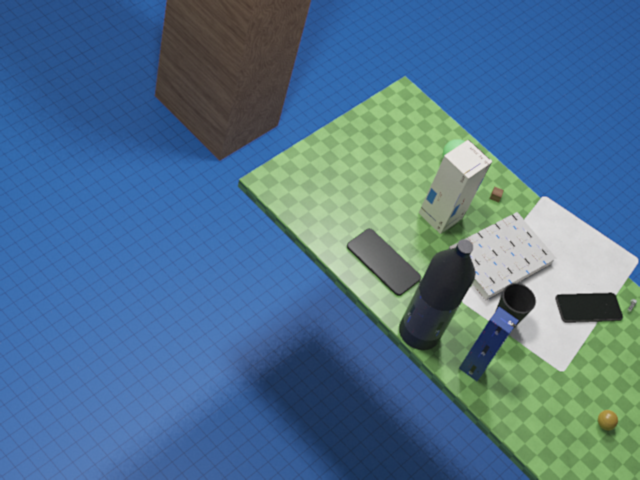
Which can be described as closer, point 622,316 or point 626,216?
point 622,316

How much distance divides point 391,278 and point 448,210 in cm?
19.0

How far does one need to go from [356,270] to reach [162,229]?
1154 millimetres

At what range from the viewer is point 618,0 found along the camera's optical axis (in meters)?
4.398

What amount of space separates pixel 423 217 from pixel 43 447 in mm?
1188

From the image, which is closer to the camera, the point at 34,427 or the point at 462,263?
the point at 462,263

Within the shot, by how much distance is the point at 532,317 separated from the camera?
94.88 inches

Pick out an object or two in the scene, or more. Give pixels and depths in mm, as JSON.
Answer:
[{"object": "box", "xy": [454, 186], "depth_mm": 2368}, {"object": "book", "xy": [506, 255], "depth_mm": 2458}]

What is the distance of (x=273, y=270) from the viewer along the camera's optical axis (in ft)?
11.159

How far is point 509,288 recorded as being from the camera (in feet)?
7.665

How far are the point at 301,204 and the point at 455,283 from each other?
47.0 cm

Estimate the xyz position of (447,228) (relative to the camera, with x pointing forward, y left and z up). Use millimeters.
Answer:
(2491, -274, 25)

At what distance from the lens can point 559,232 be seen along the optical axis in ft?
8.376

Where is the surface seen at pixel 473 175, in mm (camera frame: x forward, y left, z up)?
(2333, -309, 130)

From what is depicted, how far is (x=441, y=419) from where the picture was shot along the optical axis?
3234 mm

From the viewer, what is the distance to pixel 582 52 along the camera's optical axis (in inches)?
165.15

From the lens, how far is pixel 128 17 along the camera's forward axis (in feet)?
12.630

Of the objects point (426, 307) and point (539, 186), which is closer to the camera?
point (426, 307)
